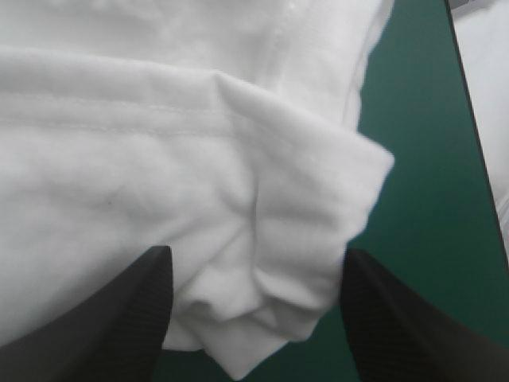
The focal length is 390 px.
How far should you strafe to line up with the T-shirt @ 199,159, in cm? The side-to-side move that centers the gripper on the T-shirt @ 199,159 is 2.0 cm to the left.
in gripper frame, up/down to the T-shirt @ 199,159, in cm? Measured in the wrist cam image, the T-shirt @ 199,159's vertical distance from the end effector's aim line is 3.0 cm up.
